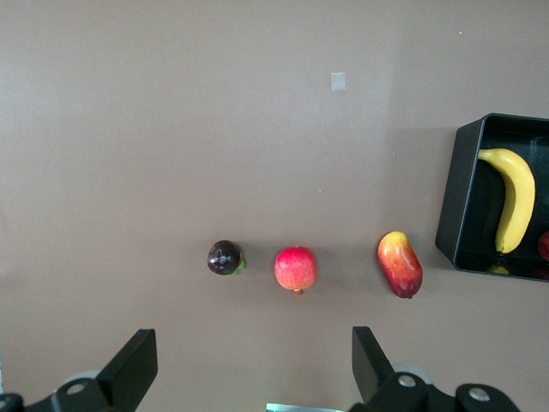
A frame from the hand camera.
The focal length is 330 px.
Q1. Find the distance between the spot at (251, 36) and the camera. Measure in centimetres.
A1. Depth: 57.3 cm.

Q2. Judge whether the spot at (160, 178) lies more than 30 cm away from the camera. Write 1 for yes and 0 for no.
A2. 1

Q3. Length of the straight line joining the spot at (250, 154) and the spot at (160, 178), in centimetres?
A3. The distance is about 17.7 cm.

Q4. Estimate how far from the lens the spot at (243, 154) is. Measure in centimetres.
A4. The spot at (243, 154) sits about 60.6 cm away.

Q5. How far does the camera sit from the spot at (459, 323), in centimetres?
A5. Around 62.7 cm.

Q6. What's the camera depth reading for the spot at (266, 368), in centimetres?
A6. 66.9 cm, roughly.

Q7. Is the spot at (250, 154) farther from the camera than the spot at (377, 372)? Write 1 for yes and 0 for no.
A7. 1

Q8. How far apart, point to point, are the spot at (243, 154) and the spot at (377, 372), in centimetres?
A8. Looks like 52.5 cm.

